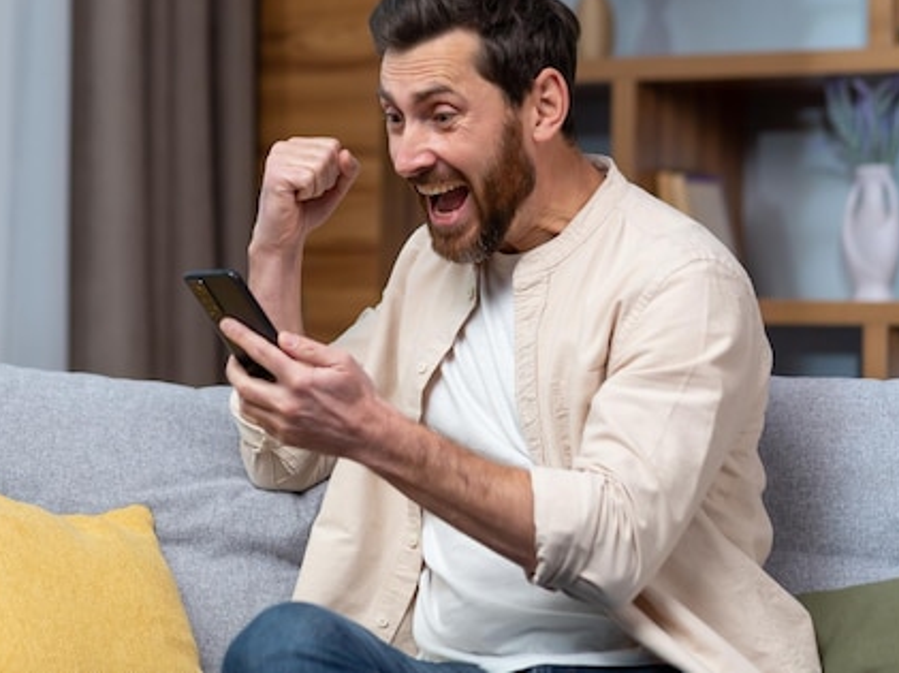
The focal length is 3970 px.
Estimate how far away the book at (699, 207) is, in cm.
741.4
